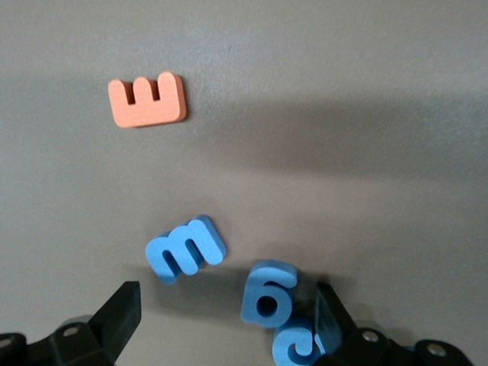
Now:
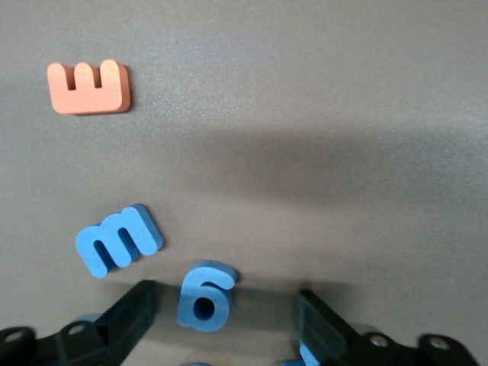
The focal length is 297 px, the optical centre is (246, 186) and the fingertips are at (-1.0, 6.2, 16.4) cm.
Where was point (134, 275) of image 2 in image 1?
[200, 281]
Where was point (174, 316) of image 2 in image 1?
[238, 314]
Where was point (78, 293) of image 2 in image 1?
[149, 299]
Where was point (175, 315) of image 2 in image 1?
[239, 313]
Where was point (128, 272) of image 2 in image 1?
[194, 279]
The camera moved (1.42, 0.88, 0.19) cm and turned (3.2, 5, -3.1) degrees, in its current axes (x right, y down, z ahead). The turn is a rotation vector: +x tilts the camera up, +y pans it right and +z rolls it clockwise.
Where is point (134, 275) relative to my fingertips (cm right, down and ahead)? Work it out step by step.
Match in image 1: (200, 281)
Lens distortion: small
With the camera's turn undone = (200, 281) rotated by (-3.2, -5, 3.1) degrees = (166, 298)
Shift in x = 166 - 134 = 32 px
Pixels from centre = 166 - 246 = -80 px
Depth = (focal length * move right - pixels from centre * move ahead) / shift = (297 * 1.42 - (-80) * 0.19) / 32 = (421.74 - (-15.2)) / 32 = 436.94 / 32 = 13.7 cm
Right of the camera = (x - centre x) * depth / focal length = (134 - 246) * 13.7 / 297 = -5.2 cm
Down from the camera = (y - centre y) * depth / focal length = (275 - 186) * 13.7 / 297 = 4.1 cm
From the fingertips = (right, down, depth) - fingertips = (-5.2, 4.1, 13.7) - (-1.0, 6.2, 16.4) = (-4.2, -2.1, -2.7) cm
If I closed now, would that point be between the fingertips? no
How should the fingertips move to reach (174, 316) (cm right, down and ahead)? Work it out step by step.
Match in image 1: (238, 314)
Lens distortion: small
With the camera's turn undone = (238, 314) rotated by (-3.2, -5, 3.1) degrees = (204, 334)
Shift in x = 204 - 174 = 30 px
Pixels from centre = 204 - 246 = -42 px
Depth = (focal length * move right - pixels from centre * move ahead) / shift = (297 * 1.42 - (-42) * 0.19) / 30 = (421.74 - (-7.98)) / 30 = 429.72 / 30 = 14.3 cm
Right of the camera = (x - centre x) * depth / focal length = (174 - 246) * 14.3 / 297 = -3.5 cm
Down from the camera = (y - centre y) * depth / focal length = (316 - 186) * 14.3 / 297 = 6.3 cm
From the fingertips = (right, down, depth) - fingertips = (-3.5, 6.3, 14.3) - (-1.0, 6.2, 16.4) = (-2.5, 0.1, -2.1) cm
If I closed now, would that point be between the fingertips? maybe
